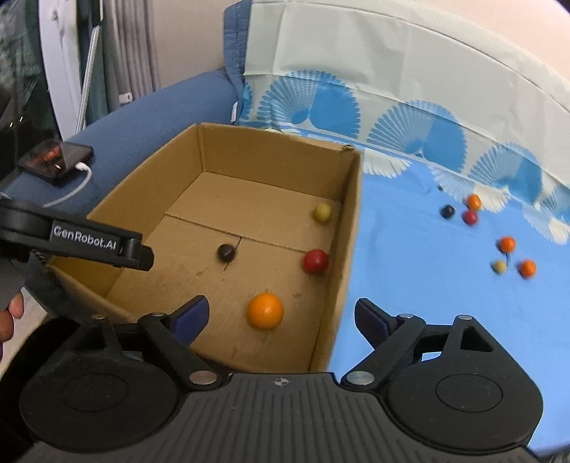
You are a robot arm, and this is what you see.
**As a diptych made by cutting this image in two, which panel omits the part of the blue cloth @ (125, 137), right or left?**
Right

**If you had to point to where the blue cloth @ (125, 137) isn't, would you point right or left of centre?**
Right

